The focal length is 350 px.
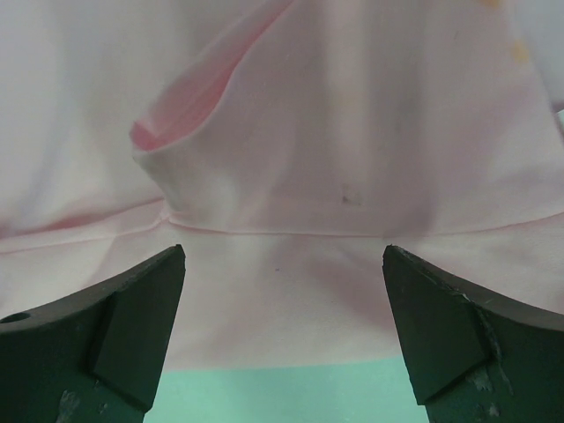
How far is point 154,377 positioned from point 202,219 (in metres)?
0.084

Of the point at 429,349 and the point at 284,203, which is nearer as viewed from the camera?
the point at 429,349

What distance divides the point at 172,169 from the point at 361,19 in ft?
0.350

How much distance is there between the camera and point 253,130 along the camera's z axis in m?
0.162

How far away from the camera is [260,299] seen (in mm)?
199

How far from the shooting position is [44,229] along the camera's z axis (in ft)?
0.680

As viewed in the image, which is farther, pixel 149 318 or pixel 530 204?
pixel 530 204

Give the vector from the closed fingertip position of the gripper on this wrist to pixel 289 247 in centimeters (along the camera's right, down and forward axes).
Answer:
(0.5, 0.4, 3.3)

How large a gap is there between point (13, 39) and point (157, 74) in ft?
0.243

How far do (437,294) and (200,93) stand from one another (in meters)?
0.129

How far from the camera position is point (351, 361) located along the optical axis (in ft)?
0.669

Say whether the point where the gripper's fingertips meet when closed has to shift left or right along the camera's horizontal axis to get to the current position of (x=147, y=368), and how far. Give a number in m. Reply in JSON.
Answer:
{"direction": "left", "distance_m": 0.042}

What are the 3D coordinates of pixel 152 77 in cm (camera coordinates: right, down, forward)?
(-6.1, -6.1, 16.1)

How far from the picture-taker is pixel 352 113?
151 millimetres

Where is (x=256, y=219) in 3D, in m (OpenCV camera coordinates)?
(-0.014, 0.006, 0.180)

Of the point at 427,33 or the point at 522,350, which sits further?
the point at 427,33

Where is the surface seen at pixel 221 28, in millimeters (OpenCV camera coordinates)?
(-26, -77, 148)

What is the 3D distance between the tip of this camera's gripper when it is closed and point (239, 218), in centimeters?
3.9

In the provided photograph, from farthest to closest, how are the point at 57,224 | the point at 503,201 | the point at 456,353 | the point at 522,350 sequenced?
1. the point at 57,224
2. the point at 503,201
3. the point at 456,353
4. the point at 522,350

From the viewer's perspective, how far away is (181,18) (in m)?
0.149

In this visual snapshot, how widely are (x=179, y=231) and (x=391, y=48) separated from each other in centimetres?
13.7

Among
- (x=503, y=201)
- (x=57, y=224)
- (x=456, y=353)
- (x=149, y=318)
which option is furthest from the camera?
(x=57, y=224)

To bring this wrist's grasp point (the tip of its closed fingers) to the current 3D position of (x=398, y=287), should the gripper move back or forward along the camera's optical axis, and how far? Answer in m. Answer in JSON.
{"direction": "back", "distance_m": 0.021}

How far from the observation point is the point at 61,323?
0.226ft

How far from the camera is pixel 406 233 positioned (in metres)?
0.169

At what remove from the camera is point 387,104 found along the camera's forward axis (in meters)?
0.147

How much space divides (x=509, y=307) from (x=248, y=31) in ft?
0.449
